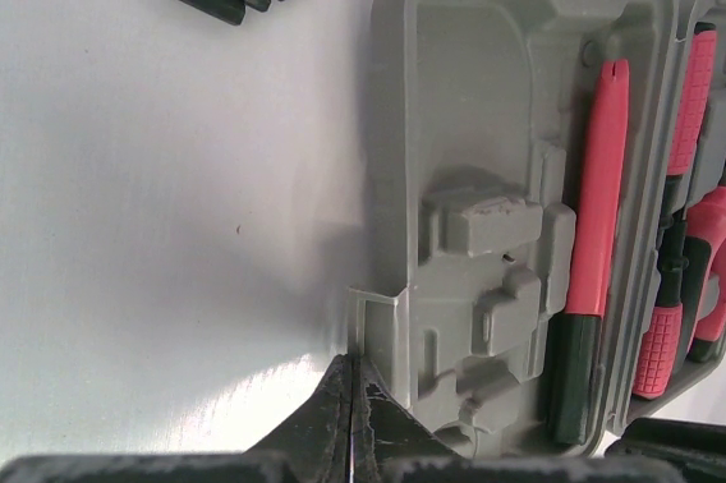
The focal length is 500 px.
How far are the gripper fingertips from the grey plastic tool case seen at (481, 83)? A rough figure will do.
98 millimetres
